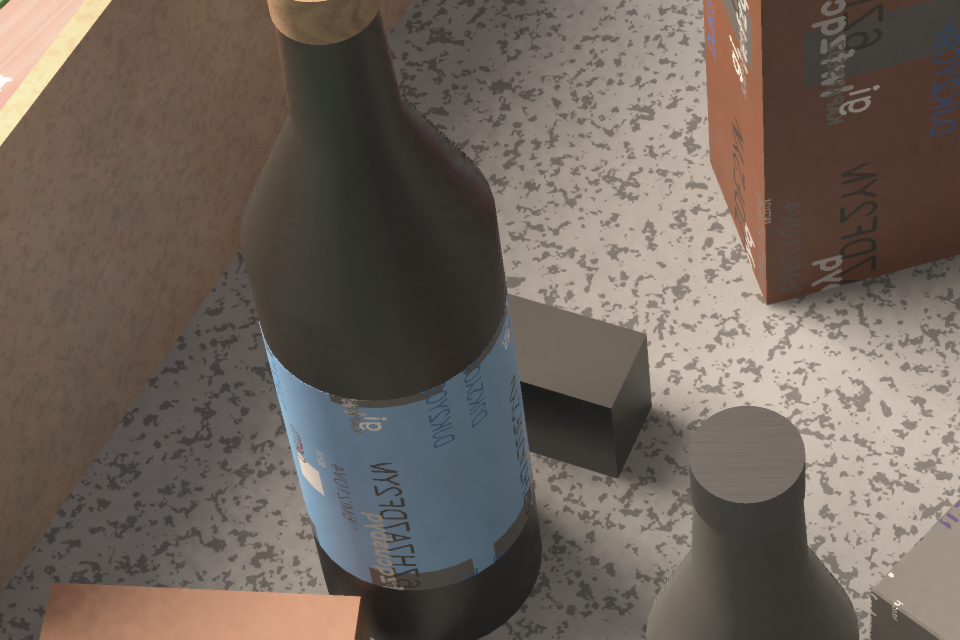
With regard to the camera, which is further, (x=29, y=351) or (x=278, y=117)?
(x=278, y=117)

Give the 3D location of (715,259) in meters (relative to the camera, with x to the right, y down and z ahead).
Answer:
(0.086, -0.022, 1.100)

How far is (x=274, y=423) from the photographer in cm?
107.5

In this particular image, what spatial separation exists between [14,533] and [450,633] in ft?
0.51

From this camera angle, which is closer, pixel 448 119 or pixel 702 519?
pixel 702 519

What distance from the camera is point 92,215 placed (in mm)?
1009

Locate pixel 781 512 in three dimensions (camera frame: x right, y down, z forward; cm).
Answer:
(7.7, 4.9, 77.4)

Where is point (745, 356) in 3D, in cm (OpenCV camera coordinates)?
(9.5, 1.3, 107.4)

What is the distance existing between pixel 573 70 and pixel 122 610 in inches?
11.59

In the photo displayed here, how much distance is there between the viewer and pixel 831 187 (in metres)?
1.04

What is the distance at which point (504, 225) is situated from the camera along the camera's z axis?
111.8cm

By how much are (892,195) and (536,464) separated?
6.14 inches

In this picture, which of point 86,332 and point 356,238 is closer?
point 356,238

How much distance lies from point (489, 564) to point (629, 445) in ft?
0.29

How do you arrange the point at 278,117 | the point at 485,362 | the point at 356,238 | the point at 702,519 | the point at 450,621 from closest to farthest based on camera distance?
the point at 702,519 → the point at 356,238 → the point at 485,362 → the point at 450,621 → the point at 278,117

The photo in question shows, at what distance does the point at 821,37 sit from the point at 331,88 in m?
0.22

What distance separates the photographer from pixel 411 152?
84.6cm

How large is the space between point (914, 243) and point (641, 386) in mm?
117

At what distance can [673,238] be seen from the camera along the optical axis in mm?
1107

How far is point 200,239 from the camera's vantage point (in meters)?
1.09

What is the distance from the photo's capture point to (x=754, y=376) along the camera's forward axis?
1.07 m

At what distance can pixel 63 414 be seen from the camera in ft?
3.41

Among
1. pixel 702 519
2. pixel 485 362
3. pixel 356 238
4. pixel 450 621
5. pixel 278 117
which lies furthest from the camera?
pixel 278 117
